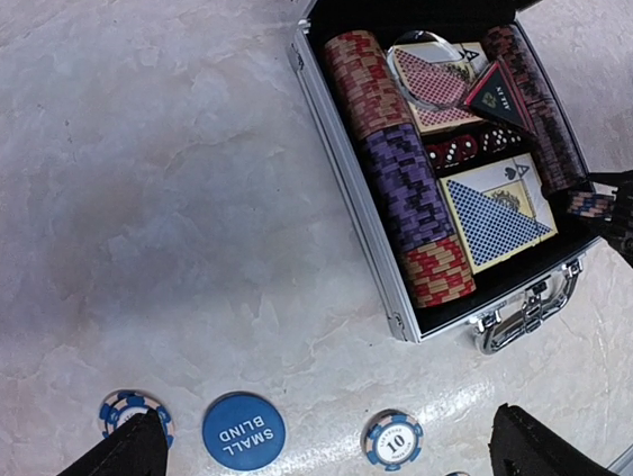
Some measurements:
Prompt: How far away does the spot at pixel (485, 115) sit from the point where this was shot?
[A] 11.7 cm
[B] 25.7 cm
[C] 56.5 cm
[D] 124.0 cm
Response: [B] 25.7 cm

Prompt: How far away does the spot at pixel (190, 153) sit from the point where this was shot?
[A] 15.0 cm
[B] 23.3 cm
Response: [B] 23.3 cm

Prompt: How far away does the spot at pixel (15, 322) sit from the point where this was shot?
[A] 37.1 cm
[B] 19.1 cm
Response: [B] 19.1 cm

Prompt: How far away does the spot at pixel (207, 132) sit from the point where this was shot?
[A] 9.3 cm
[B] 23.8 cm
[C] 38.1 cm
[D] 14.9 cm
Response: [B] 23.8 cm

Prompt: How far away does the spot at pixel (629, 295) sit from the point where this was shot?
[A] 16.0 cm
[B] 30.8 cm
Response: [B] 30.8 cm

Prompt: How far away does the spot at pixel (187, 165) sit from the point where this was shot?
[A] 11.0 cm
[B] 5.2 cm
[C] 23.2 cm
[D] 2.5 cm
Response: [C] 23.2 cm

